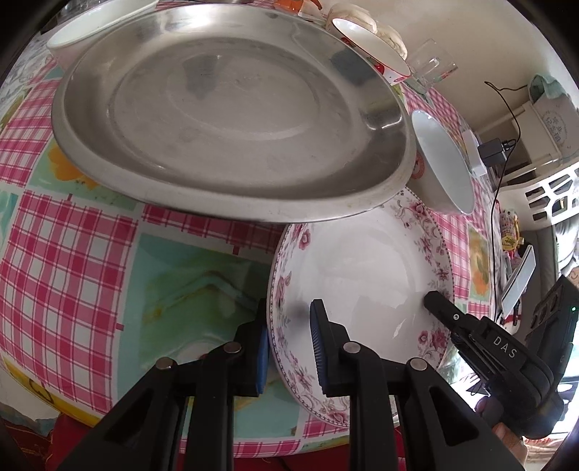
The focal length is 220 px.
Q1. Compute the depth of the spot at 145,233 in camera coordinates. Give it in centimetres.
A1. 10.7

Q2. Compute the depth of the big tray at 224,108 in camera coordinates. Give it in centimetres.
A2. 11.0

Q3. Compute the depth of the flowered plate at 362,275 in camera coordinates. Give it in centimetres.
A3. 15.1

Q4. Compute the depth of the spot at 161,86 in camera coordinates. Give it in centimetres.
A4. 9.5

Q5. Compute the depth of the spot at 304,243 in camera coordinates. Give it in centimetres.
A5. 12.7

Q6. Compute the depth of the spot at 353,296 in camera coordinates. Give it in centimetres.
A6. 14.6

